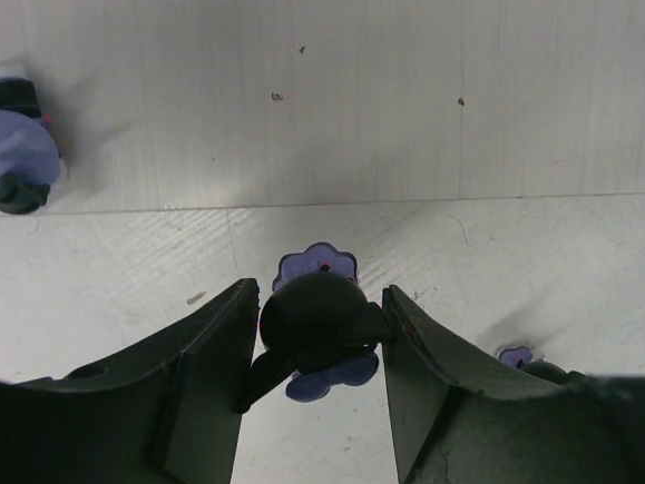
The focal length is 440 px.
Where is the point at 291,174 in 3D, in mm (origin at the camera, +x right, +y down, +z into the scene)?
(-12, -27, 177)

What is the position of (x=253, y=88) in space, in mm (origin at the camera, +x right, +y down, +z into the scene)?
(-27, -60, 171)

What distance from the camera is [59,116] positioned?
17.0 cm

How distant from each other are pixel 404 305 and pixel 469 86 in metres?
0.106

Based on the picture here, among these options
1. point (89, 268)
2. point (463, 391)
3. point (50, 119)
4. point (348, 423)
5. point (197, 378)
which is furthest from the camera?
point (348, 423)

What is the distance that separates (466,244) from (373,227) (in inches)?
2.19

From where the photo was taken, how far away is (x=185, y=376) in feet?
0.263

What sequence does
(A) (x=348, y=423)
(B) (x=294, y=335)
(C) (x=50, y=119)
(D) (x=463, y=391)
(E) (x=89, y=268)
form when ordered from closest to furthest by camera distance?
(D) (x=463, y=391) → (B) (x=294, y=335) → (C) (x=50, y=119) → (E) (x=89, y=268) → (A) (x=348, y=423)

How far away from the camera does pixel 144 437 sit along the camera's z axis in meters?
0.064

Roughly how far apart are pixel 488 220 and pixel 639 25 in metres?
0.114

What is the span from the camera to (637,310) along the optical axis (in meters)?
0.266

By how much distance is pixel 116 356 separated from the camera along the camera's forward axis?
0.086m

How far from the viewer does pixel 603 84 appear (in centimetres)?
17.9

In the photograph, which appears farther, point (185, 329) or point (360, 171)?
point (360, 171)

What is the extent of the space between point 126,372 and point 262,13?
0.471ft

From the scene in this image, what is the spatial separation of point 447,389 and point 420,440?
21 millimetres

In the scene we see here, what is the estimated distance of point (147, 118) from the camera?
0.562 feet

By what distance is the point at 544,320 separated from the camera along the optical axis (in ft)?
0.867

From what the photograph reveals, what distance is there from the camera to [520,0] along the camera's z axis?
17.1 cm

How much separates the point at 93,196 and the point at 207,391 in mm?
117

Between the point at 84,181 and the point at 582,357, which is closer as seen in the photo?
the point at 84,181

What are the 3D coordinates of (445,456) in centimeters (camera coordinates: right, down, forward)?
(1.8, 3.2, 6.5)

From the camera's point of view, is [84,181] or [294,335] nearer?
[294,335]
